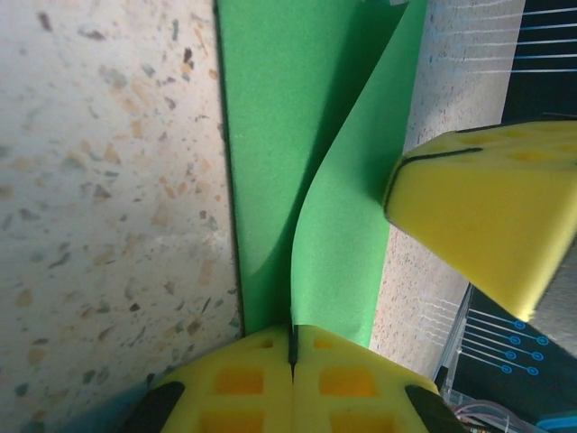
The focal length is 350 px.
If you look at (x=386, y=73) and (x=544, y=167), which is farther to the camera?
(x=386, y=73)

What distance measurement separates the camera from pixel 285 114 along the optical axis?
0.077 m

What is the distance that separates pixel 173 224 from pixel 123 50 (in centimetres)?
2.8

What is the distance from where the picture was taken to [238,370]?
0.069 meters

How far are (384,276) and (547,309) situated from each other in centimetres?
9.9

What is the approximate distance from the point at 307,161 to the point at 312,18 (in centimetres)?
3.2

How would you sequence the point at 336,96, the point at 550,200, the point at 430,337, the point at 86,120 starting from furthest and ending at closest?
the point at 430,337, the point at 336,96, the point at 550,200, the point at 86,120

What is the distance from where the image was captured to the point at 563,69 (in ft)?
1.580

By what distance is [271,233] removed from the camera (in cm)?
8.2

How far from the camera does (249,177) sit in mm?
73

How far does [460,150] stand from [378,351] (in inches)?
5.46

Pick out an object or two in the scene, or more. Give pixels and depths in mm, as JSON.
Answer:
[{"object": "paper", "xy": [270, 135], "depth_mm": 75}]

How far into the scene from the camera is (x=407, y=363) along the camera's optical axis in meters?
0.277

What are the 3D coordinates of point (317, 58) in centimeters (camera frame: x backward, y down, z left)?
(-8.1, -3.7, -0.7)

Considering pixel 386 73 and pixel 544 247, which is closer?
pixel 544 247

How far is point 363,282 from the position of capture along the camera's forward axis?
120 mm

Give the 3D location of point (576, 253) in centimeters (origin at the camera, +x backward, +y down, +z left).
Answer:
(-7.0, 0.7, -5.8)

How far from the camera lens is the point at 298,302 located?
0.096 m
